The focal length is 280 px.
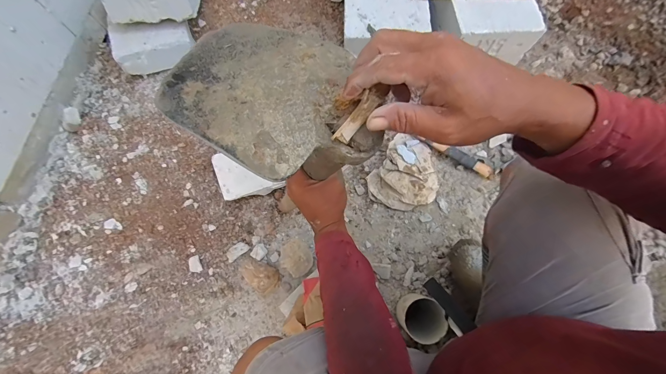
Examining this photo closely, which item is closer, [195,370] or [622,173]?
[622,173]

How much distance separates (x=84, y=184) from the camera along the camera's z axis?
2.388 feet

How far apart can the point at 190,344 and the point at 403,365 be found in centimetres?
63.2

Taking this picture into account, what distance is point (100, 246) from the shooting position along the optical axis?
2.274 ft

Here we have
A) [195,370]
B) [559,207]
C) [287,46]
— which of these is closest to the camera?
[287,46]

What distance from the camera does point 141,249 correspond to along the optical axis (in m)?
0.718

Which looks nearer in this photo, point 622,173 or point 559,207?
point 622,173

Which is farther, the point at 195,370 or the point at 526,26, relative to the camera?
the point at 195,370

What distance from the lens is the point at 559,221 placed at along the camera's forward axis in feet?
1.118

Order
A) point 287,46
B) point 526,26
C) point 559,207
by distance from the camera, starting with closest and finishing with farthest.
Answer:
point 287,46, point 559,207, point 526,26

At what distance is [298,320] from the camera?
2.003 feet

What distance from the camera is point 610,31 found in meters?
0.803

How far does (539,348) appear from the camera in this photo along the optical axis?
0.881 ft

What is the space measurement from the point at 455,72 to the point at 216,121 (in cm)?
21.1

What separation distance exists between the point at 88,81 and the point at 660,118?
1248 millimetres

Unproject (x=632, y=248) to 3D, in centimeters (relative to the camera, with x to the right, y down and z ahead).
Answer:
(35.8, 7.3, 33.5)

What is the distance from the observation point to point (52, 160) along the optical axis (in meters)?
0.805

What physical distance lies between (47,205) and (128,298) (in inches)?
13.40

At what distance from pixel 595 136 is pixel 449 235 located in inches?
23.06

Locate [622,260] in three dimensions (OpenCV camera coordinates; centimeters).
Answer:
(35.0, 8.9, 33.9)

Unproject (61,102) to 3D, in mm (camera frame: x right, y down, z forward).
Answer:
(-798, -249, 824)

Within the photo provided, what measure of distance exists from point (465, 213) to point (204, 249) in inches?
28.79

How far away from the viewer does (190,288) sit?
0.737 meters
